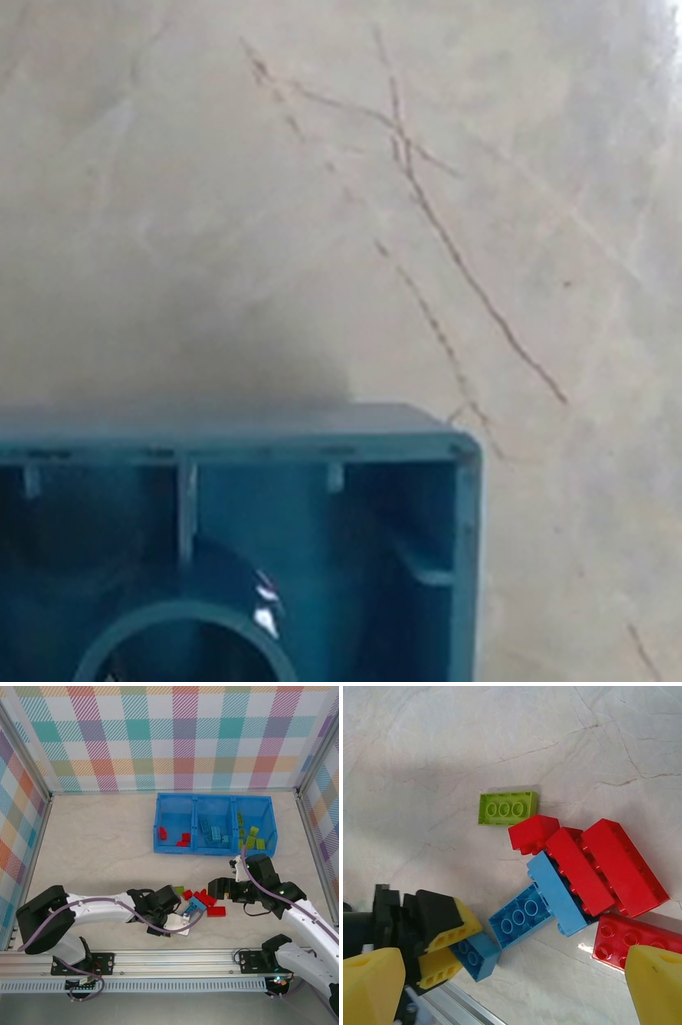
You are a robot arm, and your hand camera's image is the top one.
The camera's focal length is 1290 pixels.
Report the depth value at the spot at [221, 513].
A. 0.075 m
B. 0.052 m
A
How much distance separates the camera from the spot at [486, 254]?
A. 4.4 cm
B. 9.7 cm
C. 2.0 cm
B
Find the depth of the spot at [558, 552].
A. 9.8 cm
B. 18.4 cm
A
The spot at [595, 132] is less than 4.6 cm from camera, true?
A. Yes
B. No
B
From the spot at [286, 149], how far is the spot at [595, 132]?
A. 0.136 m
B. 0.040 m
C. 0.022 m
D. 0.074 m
C
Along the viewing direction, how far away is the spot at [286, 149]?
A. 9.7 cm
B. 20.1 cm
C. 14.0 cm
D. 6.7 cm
A
